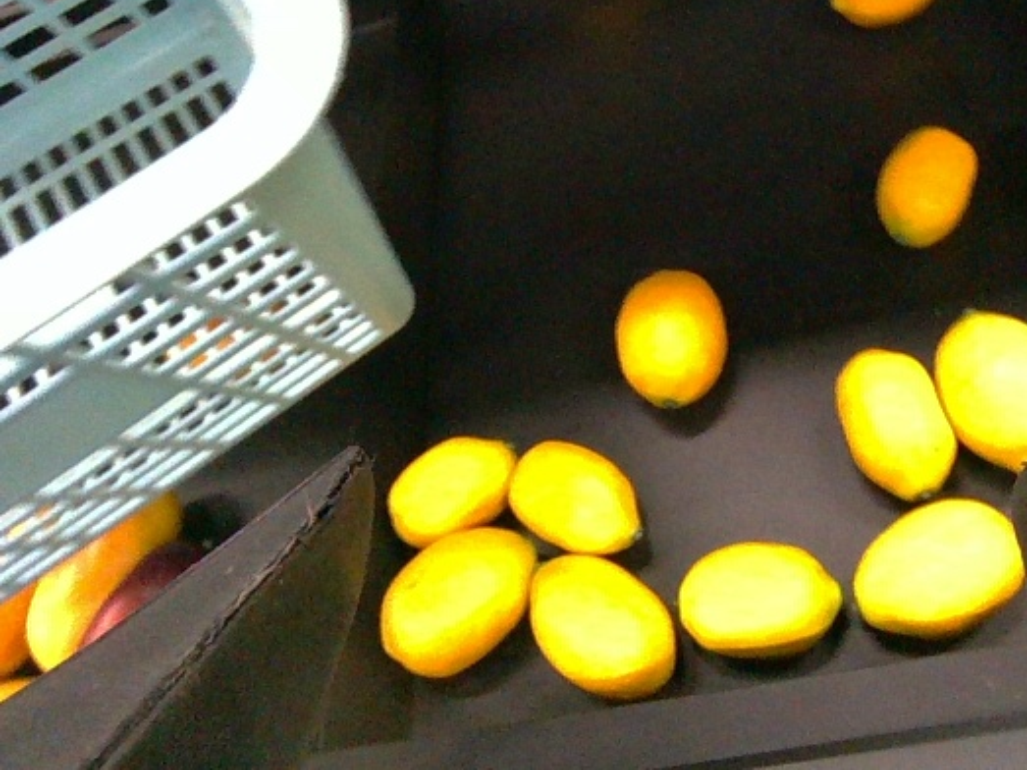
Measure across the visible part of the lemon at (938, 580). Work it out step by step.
Real size: about 5.3 cm
Edge pixels: (917, 509), (955, 635)
Size in pixels = sqrt((955 - 917)^2 + (635 - 509)^2) = 132 px
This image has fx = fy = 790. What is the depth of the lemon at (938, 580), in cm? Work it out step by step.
Distance = focal length * real size / size in pixels = 790 * 5.3 / 132 = 31.7 cm
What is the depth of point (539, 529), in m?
0.40
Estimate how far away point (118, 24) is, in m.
0.36
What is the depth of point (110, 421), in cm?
22.5
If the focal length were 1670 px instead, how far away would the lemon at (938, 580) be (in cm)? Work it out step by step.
Distance = focal length * real size / size in pixels = 1670 * 5.3 / 132 = 67.1 cm
